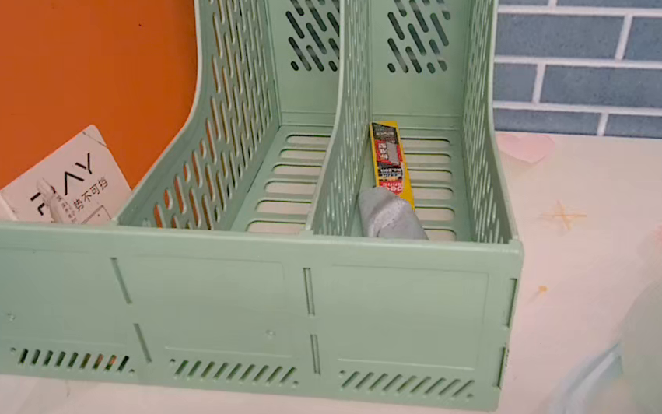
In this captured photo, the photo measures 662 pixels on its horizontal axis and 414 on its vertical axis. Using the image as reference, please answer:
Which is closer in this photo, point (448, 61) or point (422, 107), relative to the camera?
point (448, 61)

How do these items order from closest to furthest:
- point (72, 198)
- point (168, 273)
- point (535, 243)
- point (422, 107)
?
1. point (168, 273)
2. point (72, 198)
3. point (535, 243)
4. point (422, 107)

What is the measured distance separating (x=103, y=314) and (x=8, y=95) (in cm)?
9.6

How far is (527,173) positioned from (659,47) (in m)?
0.160

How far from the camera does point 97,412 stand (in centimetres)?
26.1

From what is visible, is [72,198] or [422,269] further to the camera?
[72,198]

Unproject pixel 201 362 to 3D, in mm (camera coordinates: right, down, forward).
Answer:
(-59, 67, 251)

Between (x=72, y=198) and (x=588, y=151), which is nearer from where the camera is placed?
(x=72, y=198)

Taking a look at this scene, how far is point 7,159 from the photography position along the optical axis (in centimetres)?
22.6

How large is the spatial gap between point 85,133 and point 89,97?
0.056 ft

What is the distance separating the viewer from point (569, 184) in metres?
0.376

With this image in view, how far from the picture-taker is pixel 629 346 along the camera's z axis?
0.862 feet

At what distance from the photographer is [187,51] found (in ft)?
1.117

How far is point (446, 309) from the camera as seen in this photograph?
209 millimetres

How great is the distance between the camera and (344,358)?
0.234m

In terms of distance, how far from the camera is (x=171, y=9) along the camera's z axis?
0.329 metres

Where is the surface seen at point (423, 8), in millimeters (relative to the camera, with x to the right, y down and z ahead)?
(71, -140, 387)

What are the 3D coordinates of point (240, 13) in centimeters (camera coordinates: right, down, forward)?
(-6.0, -12.2, 35.2)

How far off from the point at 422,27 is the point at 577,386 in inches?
10.29

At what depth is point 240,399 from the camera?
0.258m

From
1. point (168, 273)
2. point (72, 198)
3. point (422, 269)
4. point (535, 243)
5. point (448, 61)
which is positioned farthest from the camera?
point (448, 61)

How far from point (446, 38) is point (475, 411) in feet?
0.859
